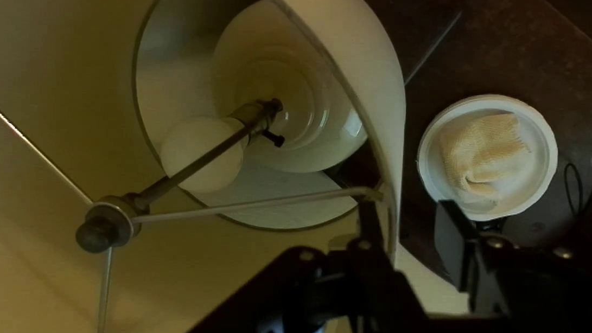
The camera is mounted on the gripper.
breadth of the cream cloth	6 in
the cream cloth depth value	30 in
